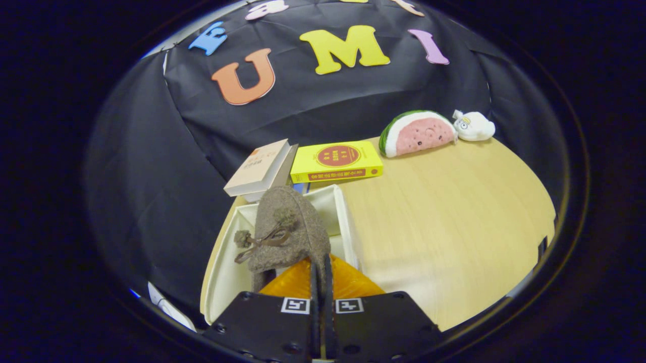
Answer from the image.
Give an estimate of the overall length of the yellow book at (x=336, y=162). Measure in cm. I'd say 26.2 cm.
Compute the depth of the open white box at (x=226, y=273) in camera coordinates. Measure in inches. It's about 6.8 in away.
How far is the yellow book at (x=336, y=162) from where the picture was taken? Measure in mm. It's roughly 466 mm from the lens.
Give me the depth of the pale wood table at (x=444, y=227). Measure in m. Depth: 0.253 m.
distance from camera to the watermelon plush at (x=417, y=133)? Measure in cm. Close to 43.0 cm.
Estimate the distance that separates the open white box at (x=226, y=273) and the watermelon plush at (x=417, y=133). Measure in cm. Straight line: 60.7 cm.
